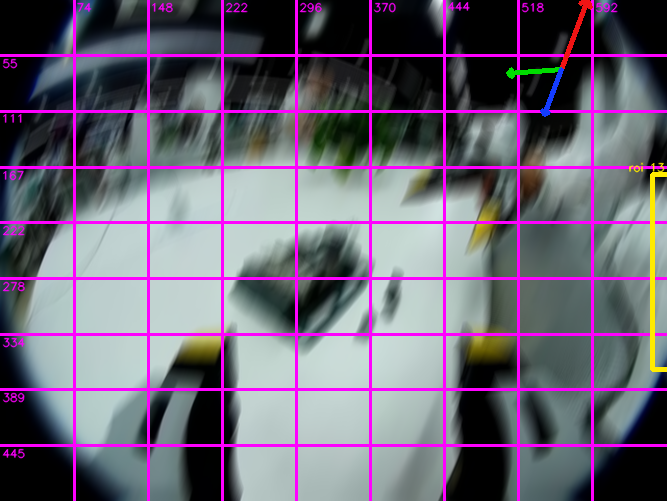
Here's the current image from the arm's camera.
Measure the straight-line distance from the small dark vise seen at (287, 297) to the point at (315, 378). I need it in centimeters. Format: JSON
{"value_cm": 8.4}
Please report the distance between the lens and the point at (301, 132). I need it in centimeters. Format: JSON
{"value_cm": 153.0}
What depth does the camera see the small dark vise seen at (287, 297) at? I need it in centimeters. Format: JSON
{"value_cm": 20.8}
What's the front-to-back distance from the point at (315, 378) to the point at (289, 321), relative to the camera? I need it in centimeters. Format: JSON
{"value_cm": 3.6}
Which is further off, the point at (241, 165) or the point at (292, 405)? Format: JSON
{"value": "point at (241, 165)"}
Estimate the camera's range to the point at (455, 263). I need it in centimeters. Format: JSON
{"value_cm": 36.9}
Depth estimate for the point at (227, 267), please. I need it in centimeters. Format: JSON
{"value_cm": 30.2}
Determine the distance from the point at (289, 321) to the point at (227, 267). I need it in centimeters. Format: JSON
{"value_cm": 15.5}
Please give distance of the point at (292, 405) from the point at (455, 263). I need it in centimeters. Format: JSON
{"value_cm": 35.1}
